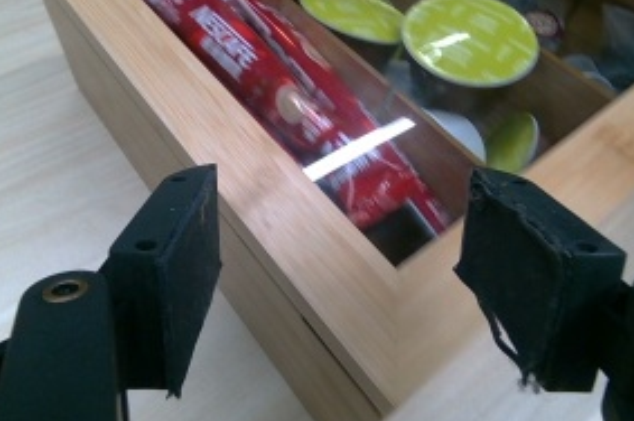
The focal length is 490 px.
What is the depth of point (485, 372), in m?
0.195
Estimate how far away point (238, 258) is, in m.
0.155
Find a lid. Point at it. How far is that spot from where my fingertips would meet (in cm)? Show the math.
Where the fingertips would meet: pixel (344, 211), depth ≈ 11.4 cm
Lid: pixel (469, 39), depth ≈ 19.1 cm
Ahead = object depth - fingertip depth = 19.1 - 11.4 = 7.7 cm
Right of the fingertips ≈ 5.6 cm
Down from the fingertips ≈ -6.3 cm
Total distance = sqrt(ahead^2 + right^2 + down^2) = sqrt(7.7^2 + 5.6^2 + (-6.3)^2) = 11.4 cm
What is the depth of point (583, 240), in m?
0.071
